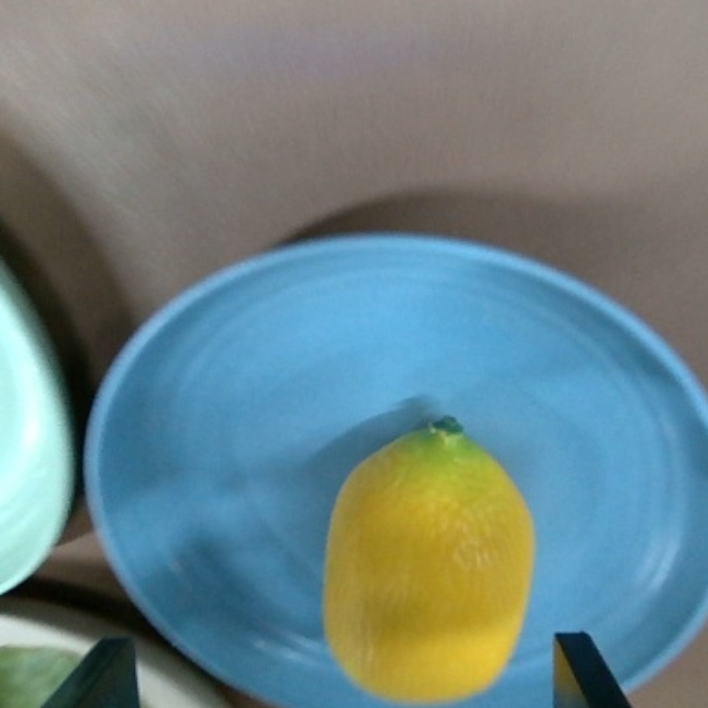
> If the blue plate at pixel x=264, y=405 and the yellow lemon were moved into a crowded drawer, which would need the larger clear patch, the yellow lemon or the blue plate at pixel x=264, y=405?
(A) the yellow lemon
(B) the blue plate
B
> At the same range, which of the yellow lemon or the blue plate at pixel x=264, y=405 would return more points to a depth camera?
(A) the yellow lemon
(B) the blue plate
B
